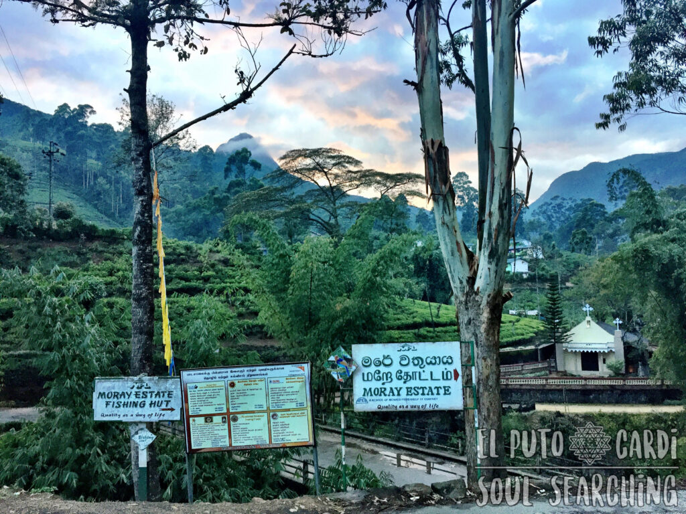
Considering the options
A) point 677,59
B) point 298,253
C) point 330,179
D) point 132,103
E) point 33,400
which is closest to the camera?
point 132,103

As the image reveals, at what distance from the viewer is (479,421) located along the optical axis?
5035 millimetres

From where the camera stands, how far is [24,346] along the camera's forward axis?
6512 mm

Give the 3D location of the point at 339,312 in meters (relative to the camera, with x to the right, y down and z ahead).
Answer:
(-0.06, 1.18, 11.24)

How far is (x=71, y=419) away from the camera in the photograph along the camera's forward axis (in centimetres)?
611

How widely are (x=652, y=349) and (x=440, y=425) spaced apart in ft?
47.8

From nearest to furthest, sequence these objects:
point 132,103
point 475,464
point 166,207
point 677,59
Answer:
point 475,464 → point 132,103 → point 677,59 → point 166,207

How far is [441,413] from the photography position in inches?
624

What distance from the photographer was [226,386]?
518 cm

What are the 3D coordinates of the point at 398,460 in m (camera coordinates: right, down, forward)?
(1.02, 3.72, 9.62)

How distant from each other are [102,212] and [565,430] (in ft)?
184

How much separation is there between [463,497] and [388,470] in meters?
5.61

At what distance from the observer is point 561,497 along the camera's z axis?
4.66m

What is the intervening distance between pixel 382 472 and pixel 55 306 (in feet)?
14.9

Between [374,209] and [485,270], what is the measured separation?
287 inches

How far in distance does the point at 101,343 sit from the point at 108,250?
83.5ft

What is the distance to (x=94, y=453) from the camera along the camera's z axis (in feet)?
19.9

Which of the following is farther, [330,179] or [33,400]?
[330,179]

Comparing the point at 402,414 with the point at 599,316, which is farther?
the point at 599,316

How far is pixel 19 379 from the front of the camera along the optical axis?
16375 mm

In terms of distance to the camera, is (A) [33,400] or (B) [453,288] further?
(A) [33,400]

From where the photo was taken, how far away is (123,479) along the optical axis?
6090 mm

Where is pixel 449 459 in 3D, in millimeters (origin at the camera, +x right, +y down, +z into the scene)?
(2293, 4349, 11320)
